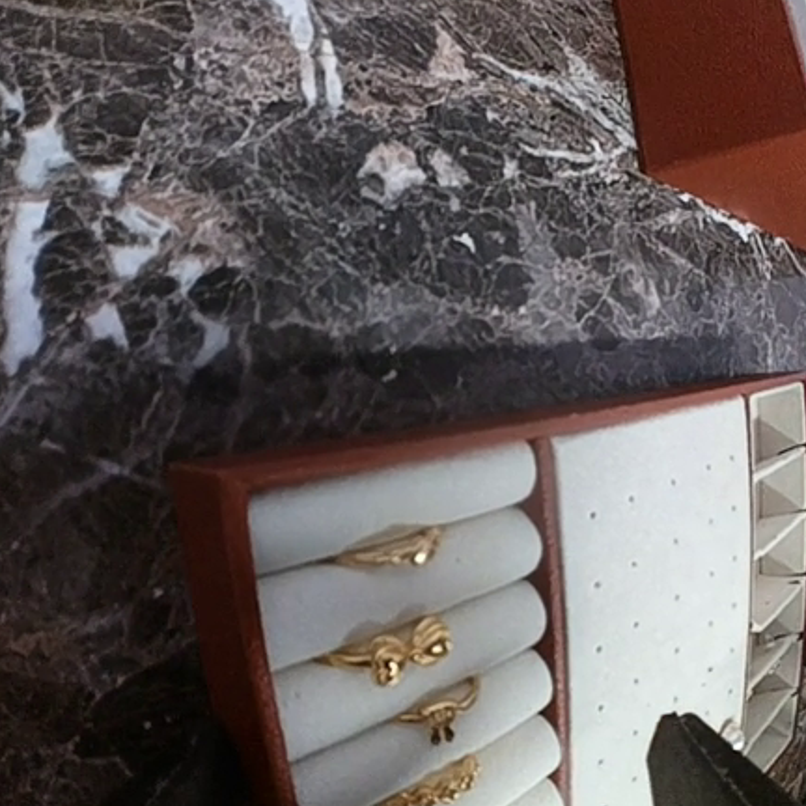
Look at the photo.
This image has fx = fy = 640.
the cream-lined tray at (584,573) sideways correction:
right by 28mm
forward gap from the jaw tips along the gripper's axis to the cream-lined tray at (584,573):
36mm
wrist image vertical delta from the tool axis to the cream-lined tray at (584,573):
up by 10mm
